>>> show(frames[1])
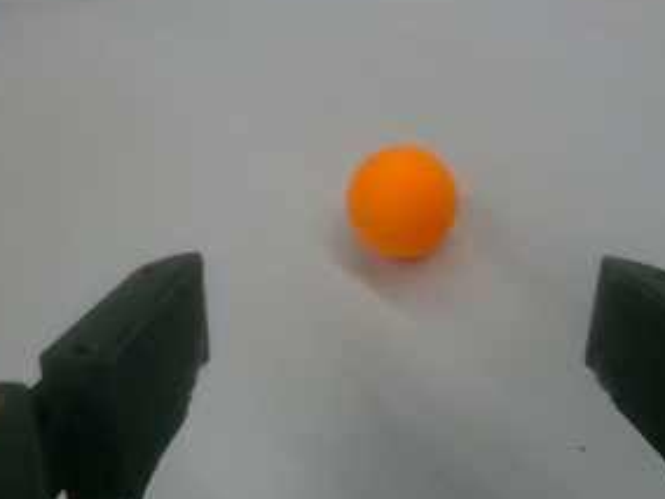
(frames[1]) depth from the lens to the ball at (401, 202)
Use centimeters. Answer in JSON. {"result_cm": 17.3}
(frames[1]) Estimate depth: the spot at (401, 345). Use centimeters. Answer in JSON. {"result_cm": 18.1}
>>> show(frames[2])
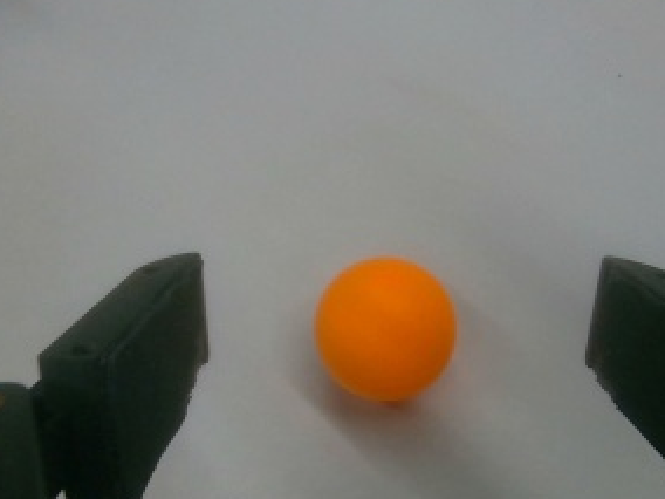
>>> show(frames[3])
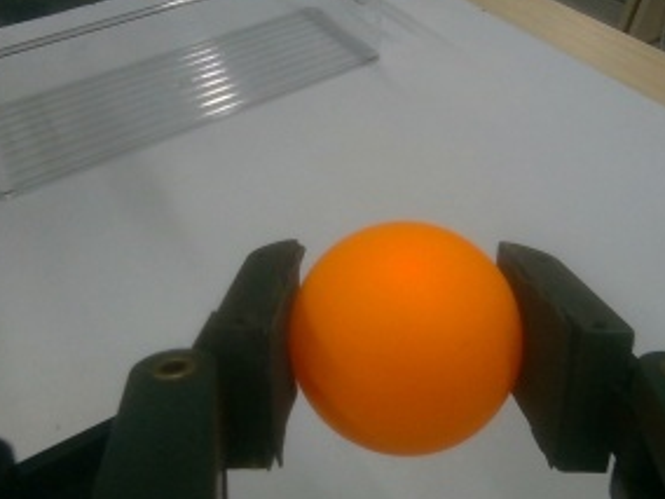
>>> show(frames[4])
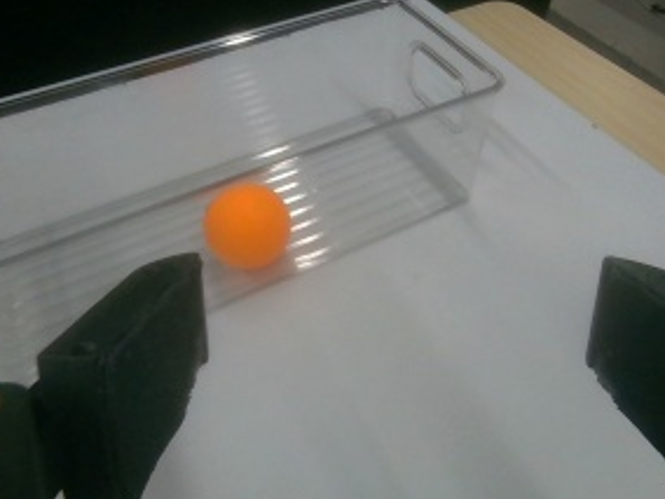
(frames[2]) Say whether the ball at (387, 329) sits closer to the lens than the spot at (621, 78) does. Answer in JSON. {"result": true}
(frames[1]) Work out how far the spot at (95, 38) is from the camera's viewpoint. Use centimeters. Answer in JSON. {"result_cm": 29.2}
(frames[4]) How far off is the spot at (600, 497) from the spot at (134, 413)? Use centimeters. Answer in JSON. {"result_cm": 18.5}
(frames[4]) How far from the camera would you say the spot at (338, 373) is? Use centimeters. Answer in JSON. {"result_cm": 21.9}
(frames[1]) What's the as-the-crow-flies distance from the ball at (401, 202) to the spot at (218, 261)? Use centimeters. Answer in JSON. {"result_cm": 7.8}
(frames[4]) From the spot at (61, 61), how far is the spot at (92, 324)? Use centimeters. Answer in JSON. {"result_cm": 96.9}
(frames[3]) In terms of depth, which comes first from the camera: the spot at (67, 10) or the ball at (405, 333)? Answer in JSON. {"result": "ball at (405, 333)"}
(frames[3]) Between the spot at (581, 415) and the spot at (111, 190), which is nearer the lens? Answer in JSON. {"result": "spot at (581, 415)"}
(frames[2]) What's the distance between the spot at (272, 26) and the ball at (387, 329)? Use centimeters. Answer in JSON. {"result_cm": 19.9}
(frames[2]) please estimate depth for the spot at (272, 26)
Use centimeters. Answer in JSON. {"result_cm": 26.9}
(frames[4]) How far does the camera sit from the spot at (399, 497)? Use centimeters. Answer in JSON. {"result_cm": 18.7}
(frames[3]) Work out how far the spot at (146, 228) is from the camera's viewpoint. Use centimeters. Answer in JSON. {"result_cm": 25.8}
